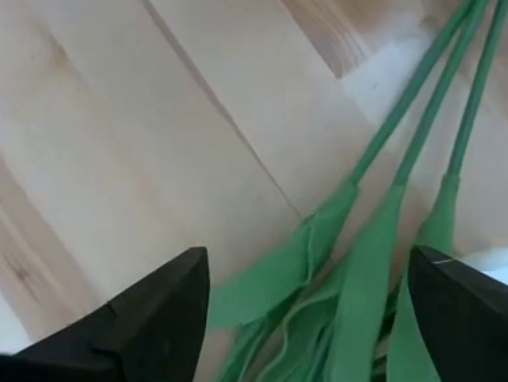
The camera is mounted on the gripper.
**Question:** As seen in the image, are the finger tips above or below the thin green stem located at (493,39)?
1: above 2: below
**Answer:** 2

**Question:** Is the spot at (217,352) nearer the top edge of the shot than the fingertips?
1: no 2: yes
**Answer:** 1

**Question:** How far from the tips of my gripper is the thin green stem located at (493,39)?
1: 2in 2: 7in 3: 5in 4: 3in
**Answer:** 3

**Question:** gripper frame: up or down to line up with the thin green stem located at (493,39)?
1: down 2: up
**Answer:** 2

